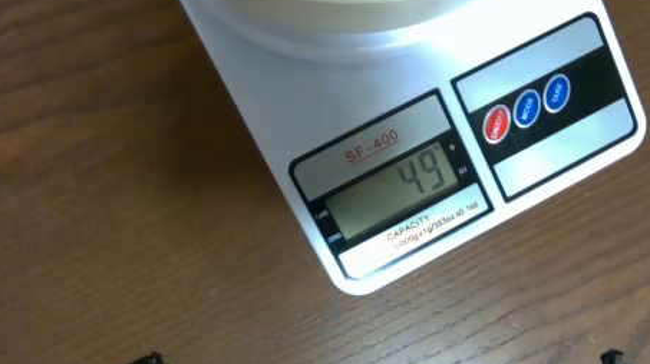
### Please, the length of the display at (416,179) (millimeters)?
roughly 51 mm

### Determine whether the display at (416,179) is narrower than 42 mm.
yes

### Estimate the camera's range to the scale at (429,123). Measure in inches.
roughly 7.3 in

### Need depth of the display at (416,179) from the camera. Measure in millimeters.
roughly 189 mm

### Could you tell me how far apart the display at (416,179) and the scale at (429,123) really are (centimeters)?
roughly 2.3 cm

